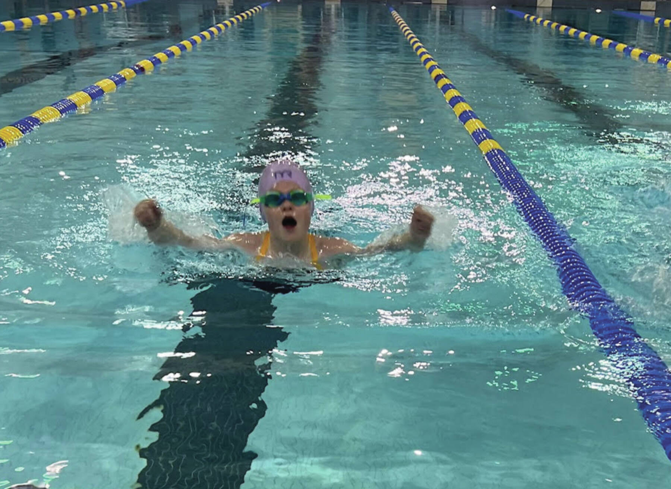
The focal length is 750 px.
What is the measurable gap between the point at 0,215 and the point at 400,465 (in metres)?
2.48

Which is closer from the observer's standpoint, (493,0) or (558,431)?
(558,431)

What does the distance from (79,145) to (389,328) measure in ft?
10.2

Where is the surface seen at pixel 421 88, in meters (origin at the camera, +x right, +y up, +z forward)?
(0.83, 1.50, 7.21)

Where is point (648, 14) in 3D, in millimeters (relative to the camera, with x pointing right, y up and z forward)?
(7659, 5640, 18344)

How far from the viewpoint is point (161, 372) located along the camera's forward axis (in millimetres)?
2195

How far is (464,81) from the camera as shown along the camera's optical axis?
297 inches

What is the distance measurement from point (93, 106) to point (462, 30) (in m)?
8.72

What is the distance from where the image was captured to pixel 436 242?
317cm

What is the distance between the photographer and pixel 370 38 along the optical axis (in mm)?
11695

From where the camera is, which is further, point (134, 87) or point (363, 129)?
point (134, 87)

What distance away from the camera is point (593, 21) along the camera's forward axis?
1540cm

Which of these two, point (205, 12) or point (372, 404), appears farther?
point (205, 12)

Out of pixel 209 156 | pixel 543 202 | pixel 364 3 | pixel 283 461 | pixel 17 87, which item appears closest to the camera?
pixel 283 461

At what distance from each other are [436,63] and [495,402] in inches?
281

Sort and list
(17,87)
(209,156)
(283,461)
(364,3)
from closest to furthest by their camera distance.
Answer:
(283,461) < (209,156) < (17,87) < (364,3)

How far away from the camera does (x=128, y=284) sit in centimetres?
283

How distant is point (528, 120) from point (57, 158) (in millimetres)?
3479

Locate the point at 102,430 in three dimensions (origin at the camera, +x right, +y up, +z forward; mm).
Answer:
(-599, -479, 1925)

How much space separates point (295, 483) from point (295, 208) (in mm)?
1230

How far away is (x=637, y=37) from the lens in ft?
40.0

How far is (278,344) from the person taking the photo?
7.84 feet

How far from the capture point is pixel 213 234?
11.3 feet
